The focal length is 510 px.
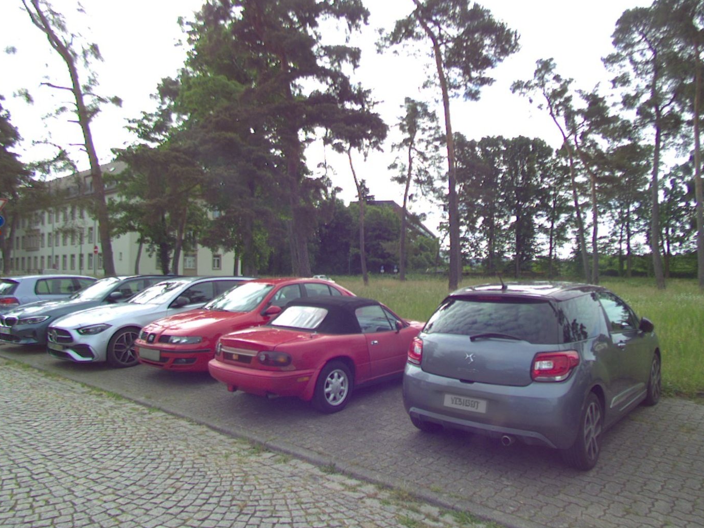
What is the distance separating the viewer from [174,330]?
288 inches

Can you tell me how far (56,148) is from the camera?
30032 millimetres

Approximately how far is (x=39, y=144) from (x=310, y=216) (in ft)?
63.2

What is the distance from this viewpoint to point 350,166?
47.3m

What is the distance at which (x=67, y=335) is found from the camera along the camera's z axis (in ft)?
27.5

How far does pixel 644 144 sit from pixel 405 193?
25.1 metres

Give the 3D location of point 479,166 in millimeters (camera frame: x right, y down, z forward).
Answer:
(13681, -10162, 54714)

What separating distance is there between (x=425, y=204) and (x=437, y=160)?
5251mm

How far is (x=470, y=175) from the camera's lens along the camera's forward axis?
189 feet

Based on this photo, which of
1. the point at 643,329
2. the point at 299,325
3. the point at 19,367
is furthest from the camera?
the point at 19,367

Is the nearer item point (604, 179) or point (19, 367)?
point (19, 367)

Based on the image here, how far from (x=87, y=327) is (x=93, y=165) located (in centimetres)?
2585

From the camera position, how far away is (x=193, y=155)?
54.7ft

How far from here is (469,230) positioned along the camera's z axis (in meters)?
53.9

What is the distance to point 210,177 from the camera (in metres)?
15.4

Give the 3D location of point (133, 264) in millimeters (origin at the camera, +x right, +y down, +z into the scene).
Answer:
(-26997, 4, 63625)

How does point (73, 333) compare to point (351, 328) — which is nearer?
point (351, 328)

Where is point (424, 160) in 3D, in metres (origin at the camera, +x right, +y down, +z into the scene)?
(8.33, -11.48, 58.48)

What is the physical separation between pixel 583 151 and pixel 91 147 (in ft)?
132

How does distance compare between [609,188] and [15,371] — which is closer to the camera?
[15,371]

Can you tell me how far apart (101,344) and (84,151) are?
2653 centimetres

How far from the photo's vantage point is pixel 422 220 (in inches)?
2475

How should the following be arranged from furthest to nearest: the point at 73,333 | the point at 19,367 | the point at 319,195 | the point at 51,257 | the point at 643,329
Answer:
1. the point at 51,257
2. the point at 319,195
3. the point at 19,367
4. the point at 73,333
5. the point at 643,329
